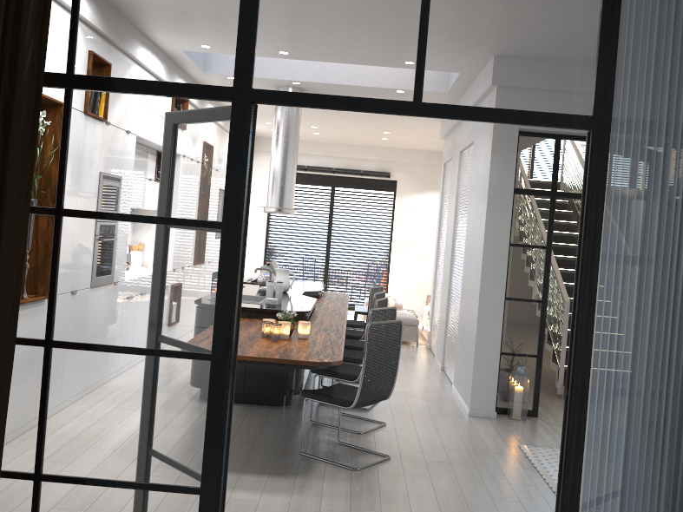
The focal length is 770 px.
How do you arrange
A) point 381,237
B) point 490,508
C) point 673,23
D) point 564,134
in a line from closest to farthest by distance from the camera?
point 673,23 < point 490,508 < point 564,134 < point 381,237

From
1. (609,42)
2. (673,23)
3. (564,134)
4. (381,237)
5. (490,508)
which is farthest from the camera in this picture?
(381,237)

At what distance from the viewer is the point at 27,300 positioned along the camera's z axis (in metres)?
3.01

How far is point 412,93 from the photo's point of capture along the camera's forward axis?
2954 mm

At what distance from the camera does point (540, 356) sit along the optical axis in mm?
7337

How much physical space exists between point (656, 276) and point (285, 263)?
13.4 m

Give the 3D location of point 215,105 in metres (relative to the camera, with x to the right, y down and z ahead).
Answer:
(-0.49, -0.58, 2.97)

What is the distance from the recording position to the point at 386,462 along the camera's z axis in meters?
5.53

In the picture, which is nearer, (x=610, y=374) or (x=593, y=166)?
(x=610, y=374)

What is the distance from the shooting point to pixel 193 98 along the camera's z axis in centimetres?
297

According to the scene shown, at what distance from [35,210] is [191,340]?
2.59 feet

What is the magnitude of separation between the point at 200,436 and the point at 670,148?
2040 millimetres

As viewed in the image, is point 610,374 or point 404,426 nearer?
point 610,374

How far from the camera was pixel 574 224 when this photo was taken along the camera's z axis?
11467 mm

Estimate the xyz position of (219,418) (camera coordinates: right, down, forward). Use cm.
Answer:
(-47, 63, 300)

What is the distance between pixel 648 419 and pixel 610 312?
0.41m

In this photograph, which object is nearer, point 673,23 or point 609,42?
point 673,23

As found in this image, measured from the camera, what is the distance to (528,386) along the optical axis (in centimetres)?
716

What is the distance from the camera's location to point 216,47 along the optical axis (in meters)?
2.96

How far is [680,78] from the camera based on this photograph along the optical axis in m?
2.68

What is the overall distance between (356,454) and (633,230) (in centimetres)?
348

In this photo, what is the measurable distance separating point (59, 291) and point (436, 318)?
818 centimetres

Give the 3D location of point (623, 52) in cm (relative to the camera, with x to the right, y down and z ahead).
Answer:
(99, -71, 267)
